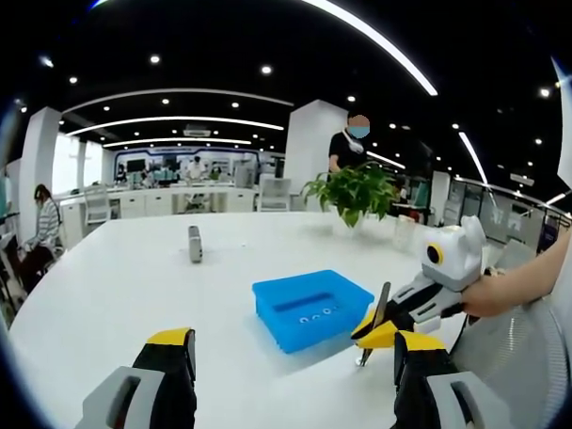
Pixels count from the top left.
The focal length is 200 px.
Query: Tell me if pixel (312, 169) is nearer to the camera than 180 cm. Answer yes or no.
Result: No.
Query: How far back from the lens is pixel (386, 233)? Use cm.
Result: 97.0
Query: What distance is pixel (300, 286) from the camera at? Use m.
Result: 0.336
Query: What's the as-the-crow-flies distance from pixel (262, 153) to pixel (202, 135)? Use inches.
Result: 70.2
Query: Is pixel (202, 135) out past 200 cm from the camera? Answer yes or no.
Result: Yes.
